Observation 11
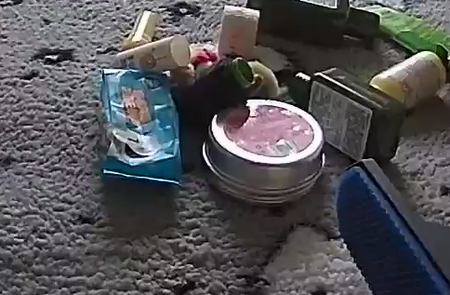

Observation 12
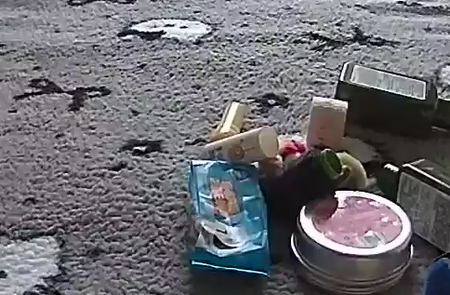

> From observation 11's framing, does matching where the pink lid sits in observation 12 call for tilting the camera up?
yes
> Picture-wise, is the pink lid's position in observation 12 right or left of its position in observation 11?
right
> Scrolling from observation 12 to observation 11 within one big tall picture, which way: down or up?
down
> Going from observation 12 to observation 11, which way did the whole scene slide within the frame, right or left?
left
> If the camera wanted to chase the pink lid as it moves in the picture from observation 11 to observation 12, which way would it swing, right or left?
right
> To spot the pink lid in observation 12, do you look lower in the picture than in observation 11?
yes
